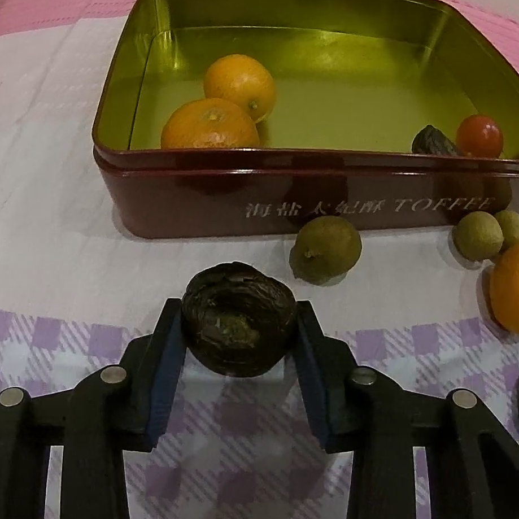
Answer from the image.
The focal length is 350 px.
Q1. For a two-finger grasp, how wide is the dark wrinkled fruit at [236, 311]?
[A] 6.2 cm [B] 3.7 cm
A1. [B] 3.7 cm

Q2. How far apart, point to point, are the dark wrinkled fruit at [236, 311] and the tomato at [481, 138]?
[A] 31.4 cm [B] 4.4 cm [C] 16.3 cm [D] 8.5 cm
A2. [C] 16.3 cm

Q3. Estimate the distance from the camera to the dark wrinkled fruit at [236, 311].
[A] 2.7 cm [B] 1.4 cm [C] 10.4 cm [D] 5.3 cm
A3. [C] 10.4 cm

